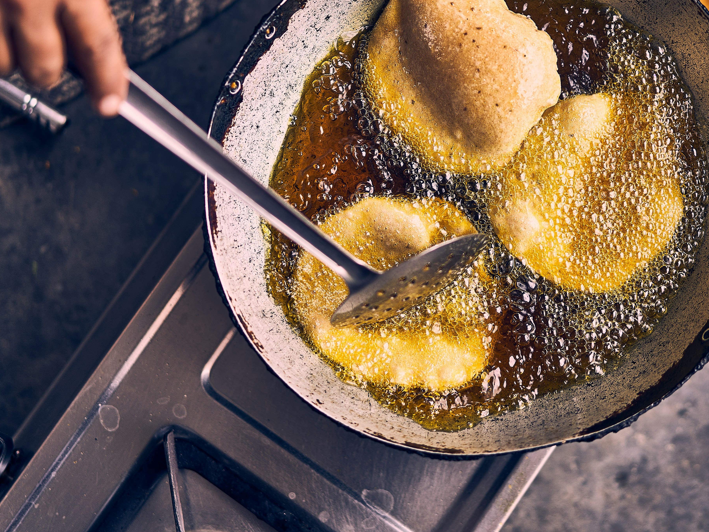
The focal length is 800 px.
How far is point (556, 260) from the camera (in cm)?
49.8
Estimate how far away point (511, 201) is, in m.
0.497
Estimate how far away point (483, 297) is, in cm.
49.9
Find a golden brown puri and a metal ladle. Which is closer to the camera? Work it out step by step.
Golden brown puri: at (418, 329), depth ≈ 49.2 cm
Metal ladle: at (295, 227), depth ≈ 43.2 cm
Compare the depths: 43.2 < 49.2
Closer to the camera: metal ladle
